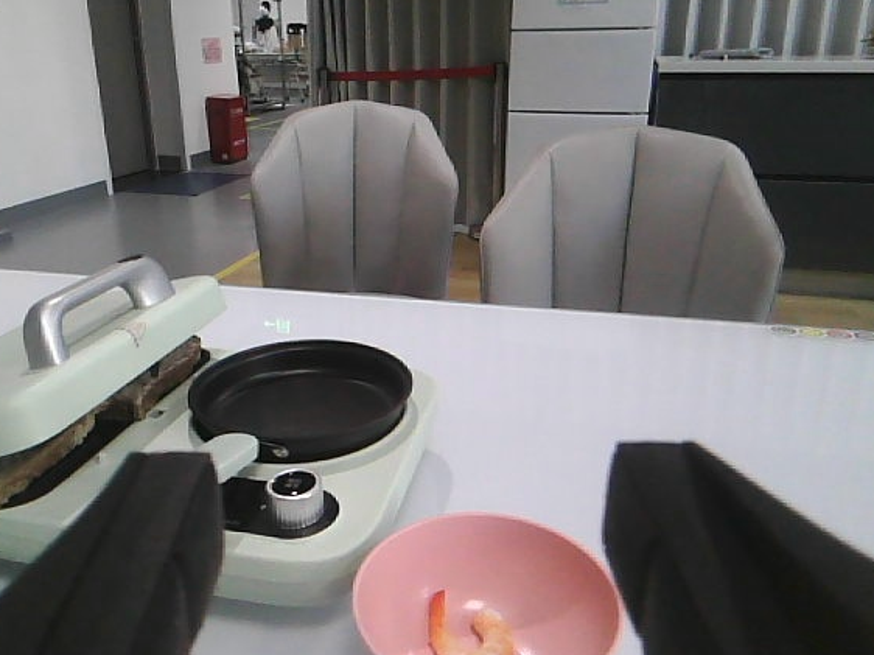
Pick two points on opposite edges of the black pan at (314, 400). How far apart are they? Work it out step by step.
Physical span ≈ 15.4 cm
Edges: (188, 401), (405, 401)
Apparent span = 405 - 188 = 217 px
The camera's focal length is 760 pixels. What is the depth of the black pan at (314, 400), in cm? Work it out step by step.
Depth = focal length · physical span / apparent span = 760 · 15.4 / 217 = 53.9 cm
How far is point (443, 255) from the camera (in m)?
1.807
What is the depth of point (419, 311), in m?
0.932
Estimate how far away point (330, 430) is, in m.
0.538
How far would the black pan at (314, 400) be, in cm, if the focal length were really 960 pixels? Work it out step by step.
Depth = focal length · physical span / apparent span = 960 · 15.4 / 217 = 68.1 cm
